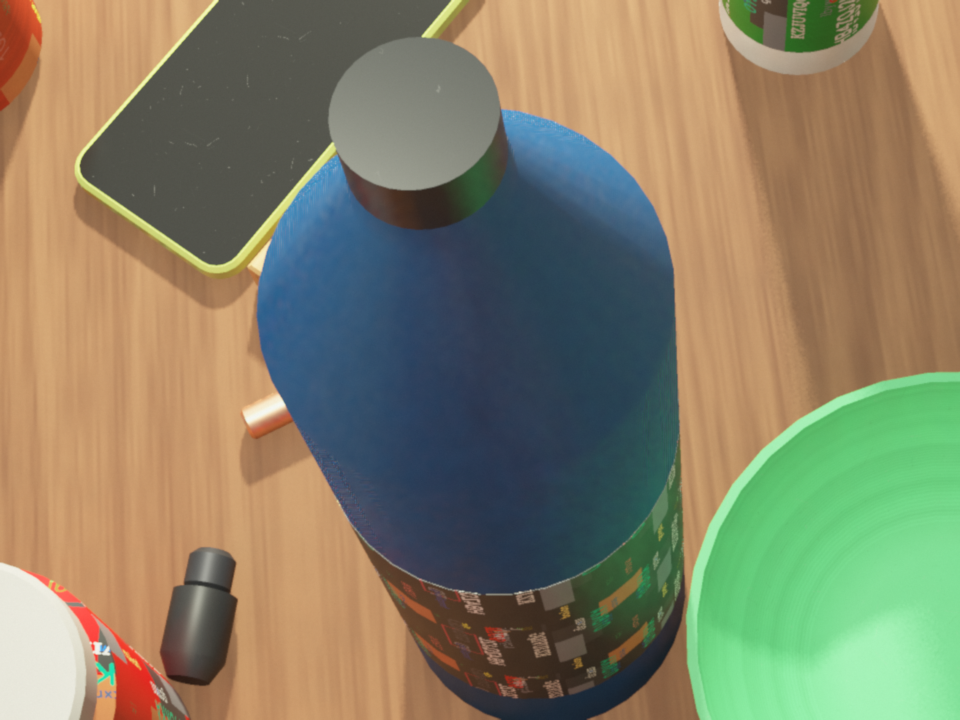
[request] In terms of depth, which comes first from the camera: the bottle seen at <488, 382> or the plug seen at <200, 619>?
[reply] The bottle.
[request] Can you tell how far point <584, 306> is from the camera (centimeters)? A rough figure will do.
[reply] 39 cm.
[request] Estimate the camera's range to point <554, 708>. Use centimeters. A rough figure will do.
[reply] 60 cm.
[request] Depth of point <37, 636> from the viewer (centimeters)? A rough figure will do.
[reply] 52 cm.
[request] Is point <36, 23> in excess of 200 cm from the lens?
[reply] No.
